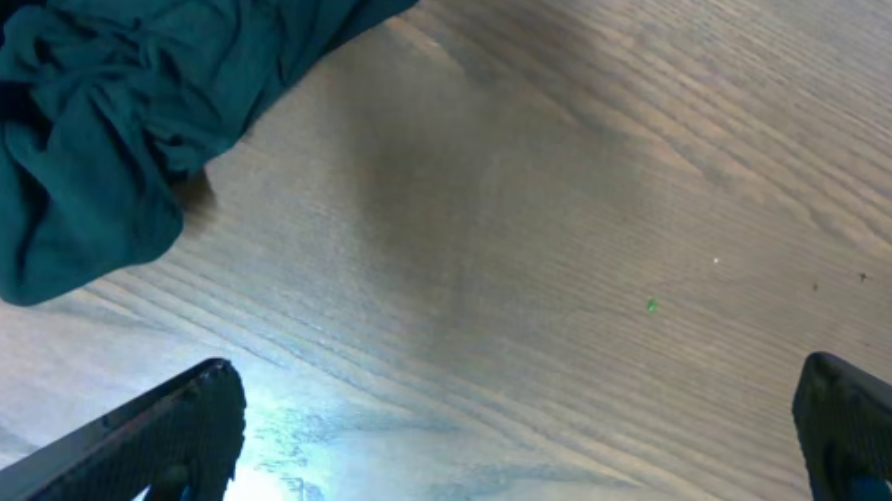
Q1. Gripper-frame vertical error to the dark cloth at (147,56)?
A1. 1 centimetre up

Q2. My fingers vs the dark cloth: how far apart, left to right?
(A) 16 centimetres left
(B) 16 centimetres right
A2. (A) 16 centimetres left

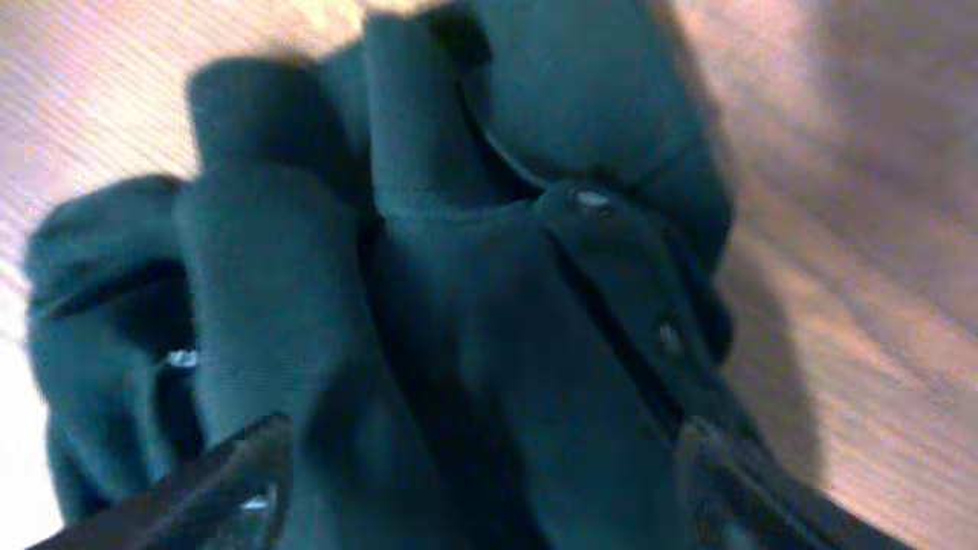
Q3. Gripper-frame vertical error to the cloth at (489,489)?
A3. 2 centimetres down

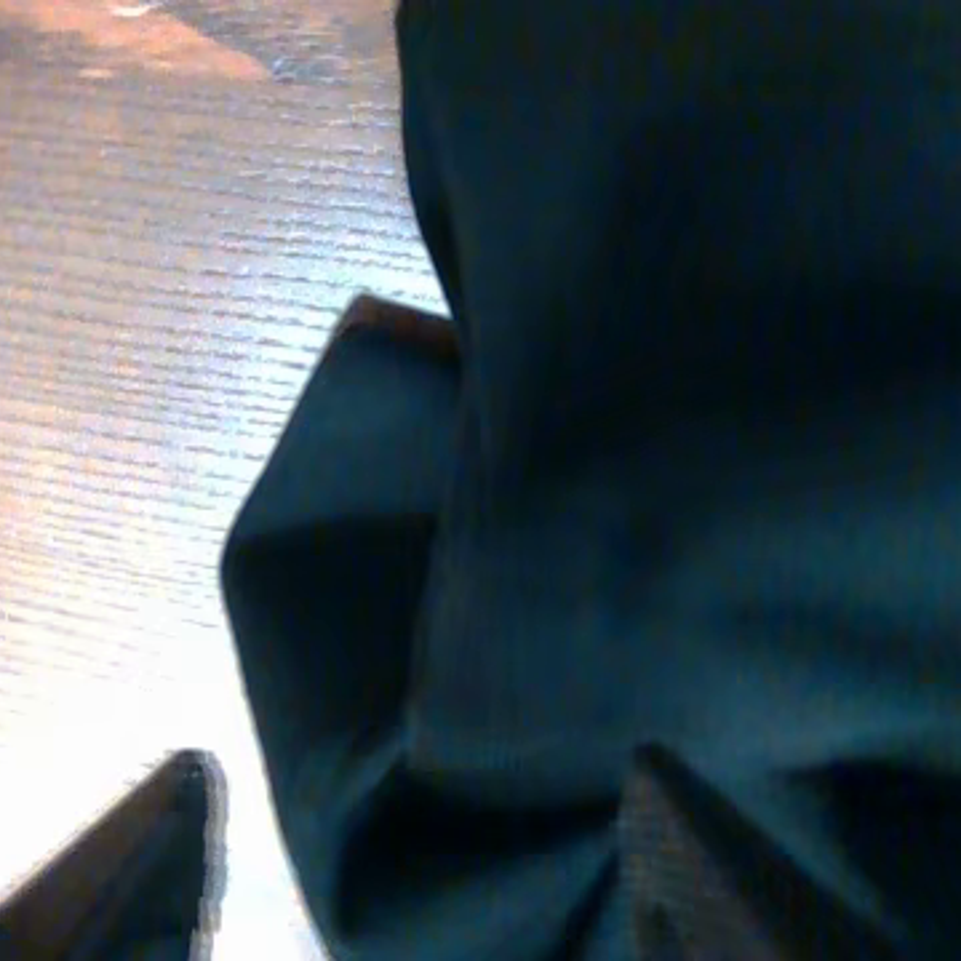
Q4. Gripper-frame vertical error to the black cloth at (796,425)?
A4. 2 centimetres up

